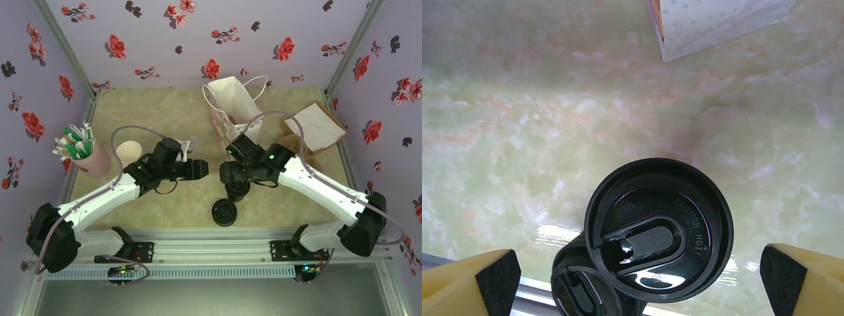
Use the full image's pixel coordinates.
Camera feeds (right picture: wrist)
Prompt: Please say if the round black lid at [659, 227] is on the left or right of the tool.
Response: Right

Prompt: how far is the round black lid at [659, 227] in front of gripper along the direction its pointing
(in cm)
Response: Roughly 4.2 centimeters

